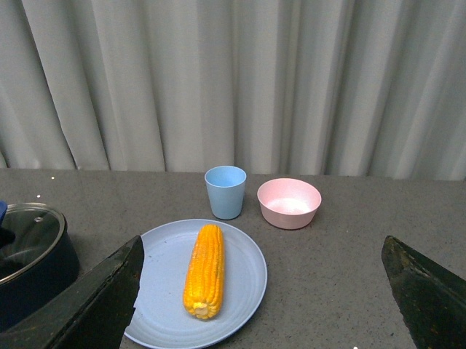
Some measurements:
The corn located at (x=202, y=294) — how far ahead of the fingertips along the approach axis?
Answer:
16.0 cm
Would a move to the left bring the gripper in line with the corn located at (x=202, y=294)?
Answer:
yes
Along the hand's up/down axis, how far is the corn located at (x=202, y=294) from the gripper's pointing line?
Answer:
down 23.3 cm
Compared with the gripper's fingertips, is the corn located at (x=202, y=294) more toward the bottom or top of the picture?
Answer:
bottom
